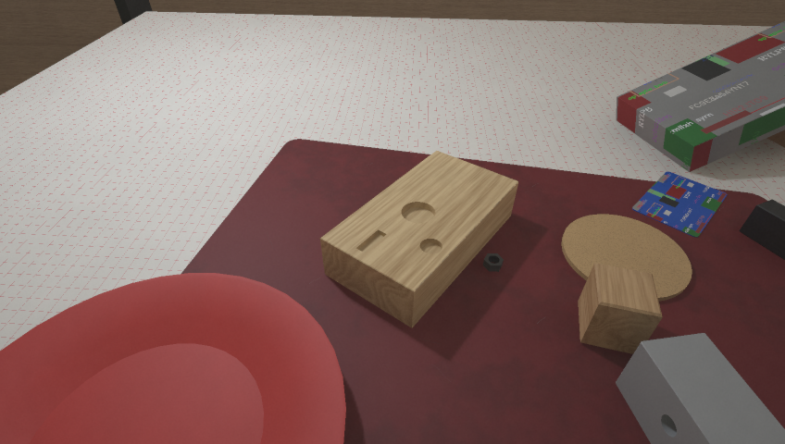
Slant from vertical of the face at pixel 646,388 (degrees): 0
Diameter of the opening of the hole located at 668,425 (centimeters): 1.0
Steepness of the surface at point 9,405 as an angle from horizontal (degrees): 22
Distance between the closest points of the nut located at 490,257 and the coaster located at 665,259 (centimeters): 5.1
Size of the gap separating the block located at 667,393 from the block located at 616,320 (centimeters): 1.4
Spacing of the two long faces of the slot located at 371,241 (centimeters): 0.8
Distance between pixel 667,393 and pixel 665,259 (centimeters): 14.9
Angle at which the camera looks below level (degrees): 40
